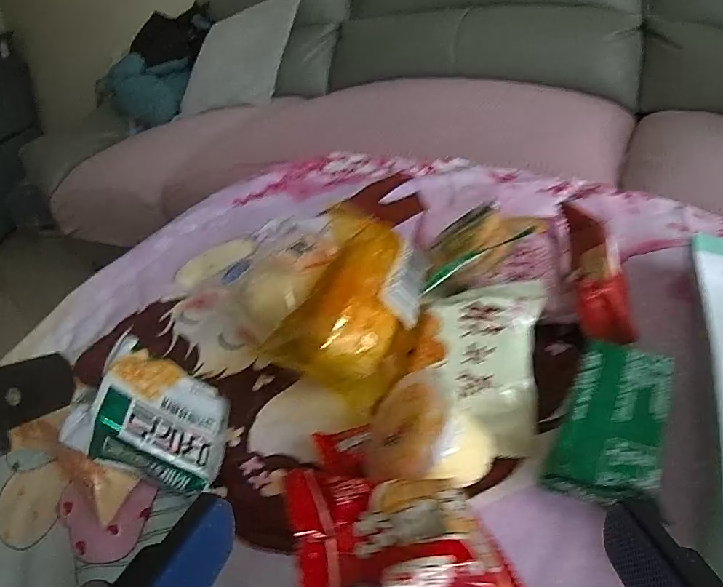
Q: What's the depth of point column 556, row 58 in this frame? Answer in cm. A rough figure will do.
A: 81 cm
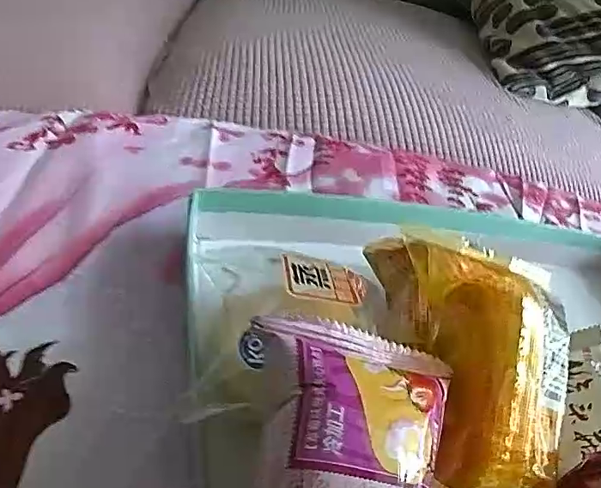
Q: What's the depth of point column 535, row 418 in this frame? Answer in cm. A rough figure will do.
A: 15 cm
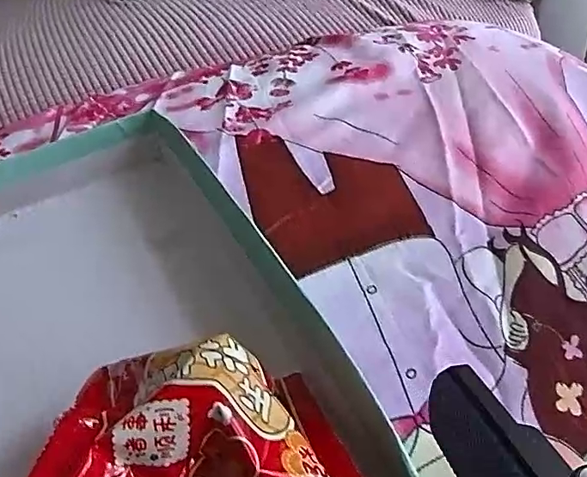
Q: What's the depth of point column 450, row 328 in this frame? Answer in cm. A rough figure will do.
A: 20 cm
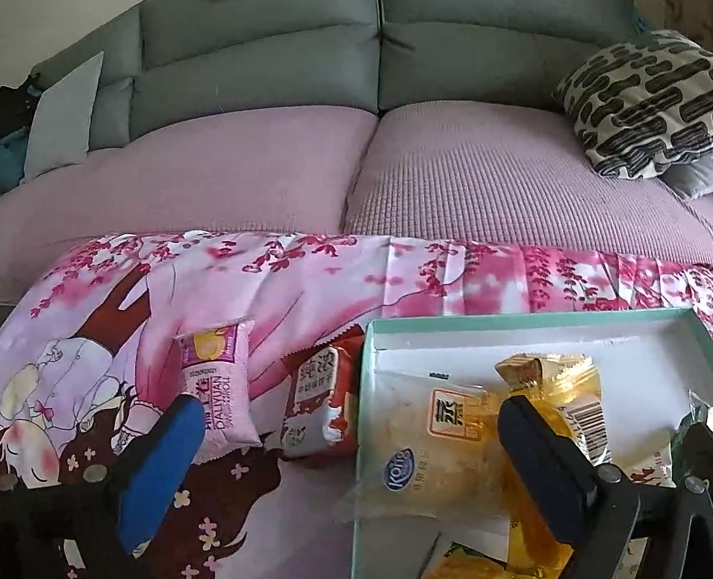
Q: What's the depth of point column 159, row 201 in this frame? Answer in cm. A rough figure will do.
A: 47 cm
